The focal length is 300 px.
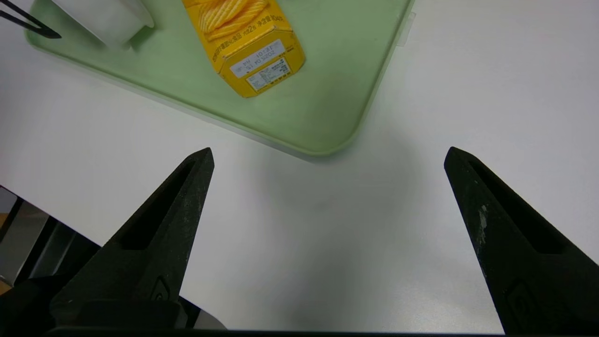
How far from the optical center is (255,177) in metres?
0.247

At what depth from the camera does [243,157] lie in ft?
0.830

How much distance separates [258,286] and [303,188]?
82 mm

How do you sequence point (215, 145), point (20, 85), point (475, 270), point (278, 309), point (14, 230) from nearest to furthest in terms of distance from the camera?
point (475, 270)
point (278, 309)
point (215, 145)
point (20, 85)
point (14, 230)

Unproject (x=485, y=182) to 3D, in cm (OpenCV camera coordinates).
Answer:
(5.8, 0.4, 9.5)

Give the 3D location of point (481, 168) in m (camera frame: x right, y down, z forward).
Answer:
(0.059, -0.001, 0.099)

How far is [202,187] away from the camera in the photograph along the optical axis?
0.353 ft

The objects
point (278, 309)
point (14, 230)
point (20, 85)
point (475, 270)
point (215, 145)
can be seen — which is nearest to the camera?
point (475, 270)

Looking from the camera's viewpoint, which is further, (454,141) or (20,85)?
(20,85)

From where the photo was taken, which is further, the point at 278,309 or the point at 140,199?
the point at 140,199

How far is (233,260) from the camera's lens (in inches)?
9.44

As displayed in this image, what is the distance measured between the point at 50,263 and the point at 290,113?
1.360 ft

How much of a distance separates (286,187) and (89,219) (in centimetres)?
19.2

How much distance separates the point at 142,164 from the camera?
0.903 ft

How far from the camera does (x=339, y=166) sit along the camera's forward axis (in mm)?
233

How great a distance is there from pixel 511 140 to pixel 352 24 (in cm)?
14.9

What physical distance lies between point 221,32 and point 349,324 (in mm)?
220

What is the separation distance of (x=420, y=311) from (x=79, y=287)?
0.202 meters

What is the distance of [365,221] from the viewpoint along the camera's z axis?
222 mm

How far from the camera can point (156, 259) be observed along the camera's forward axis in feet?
0.236

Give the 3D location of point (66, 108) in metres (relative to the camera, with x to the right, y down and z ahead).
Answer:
(-0.241, -0.063, 0.307)

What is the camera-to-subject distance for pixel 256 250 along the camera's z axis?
237 millimetres

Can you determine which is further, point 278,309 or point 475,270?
point 278,309
